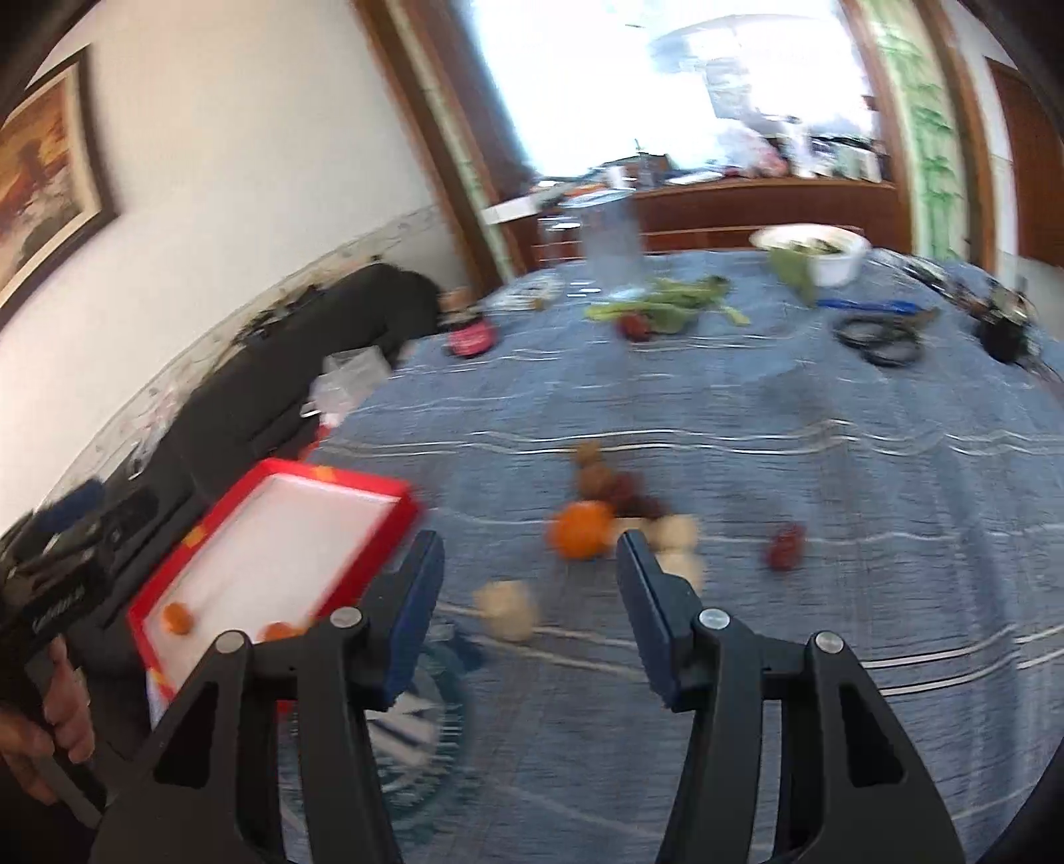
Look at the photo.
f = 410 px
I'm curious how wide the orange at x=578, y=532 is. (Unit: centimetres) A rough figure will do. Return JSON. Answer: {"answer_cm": 3}
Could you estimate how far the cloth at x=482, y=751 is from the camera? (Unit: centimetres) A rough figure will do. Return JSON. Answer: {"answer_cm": 15}
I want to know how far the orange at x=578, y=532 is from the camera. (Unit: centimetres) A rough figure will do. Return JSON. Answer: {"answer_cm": 21}
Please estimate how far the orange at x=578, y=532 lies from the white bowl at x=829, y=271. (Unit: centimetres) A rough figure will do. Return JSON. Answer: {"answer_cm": 41}
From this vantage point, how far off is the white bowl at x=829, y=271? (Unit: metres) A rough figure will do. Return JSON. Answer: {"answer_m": 0.34}
